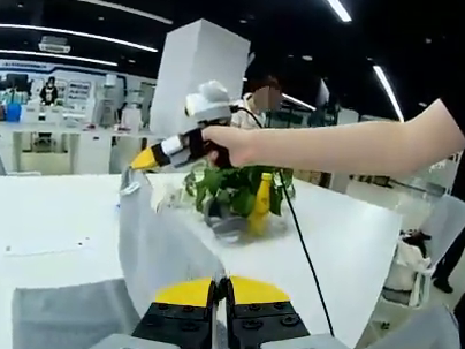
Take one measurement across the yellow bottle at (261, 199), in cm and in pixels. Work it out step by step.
Actual size ≈ 20.8 cm
Endpoints: (253, 235), (268, 172)
Apparent size = √((268 - 253)² + (235 - 172)²) = 65 px
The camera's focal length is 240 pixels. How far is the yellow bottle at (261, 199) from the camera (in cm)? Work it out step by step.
Depth = focal length × actual size / apparent size = 240 × 20.8 / 65 = 76.8 cm
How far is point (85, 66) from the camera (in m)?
4.957
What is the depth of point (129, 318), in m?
0.333
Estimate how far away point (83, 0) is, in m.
2.612
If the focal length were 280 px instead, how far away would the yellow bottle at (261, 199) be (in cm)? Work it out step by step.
Depth = focal length × actual size / apparent size = 280 × 20.8 / 65 = 89.6 cm
